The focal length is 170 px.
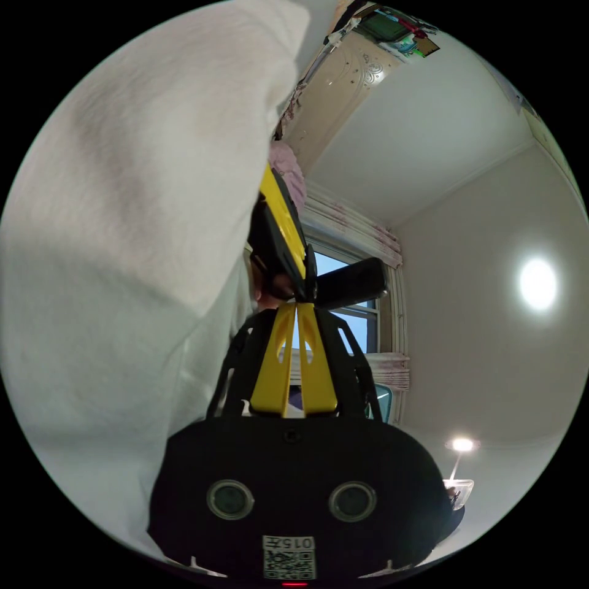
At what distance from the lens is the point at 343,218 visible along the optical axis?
9.268ft

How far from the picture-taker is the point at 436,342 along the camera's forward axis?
2248 mm

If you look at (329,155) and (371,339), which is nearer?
(329,155)

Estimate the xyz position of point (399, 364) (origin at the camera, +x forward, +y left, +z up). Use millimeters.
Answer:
(2760, -1916, -1173)

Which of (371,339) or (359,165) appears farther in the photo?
(371,339)

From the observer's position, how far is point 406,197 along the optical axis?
8.797 feet

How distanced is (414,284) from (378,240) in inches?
44.14

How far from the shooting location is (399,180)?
2.383 m

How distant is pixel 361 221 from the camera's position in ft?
9.888

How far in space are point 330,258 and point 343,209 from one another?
98.9 cm

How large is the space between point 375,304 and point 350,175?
258.2 centimetres

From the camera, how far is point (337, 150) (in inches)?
85.18

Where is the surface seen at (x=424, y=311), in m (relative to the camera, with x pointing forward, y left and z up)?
(2.597, -2.314, -0.182)

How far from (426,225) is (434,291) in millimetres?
1398

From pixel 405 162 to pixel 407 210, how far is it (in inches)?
46.33

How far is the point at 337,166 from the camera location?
246.5 cm

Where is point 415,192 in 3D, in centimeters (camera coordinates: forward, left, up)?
(251.1, -233.9, 213.4)

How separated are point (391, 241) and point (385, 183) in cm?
126.0

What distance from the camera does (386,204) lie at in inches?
117.76

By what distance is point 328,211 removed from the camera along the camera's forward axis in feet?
8.890
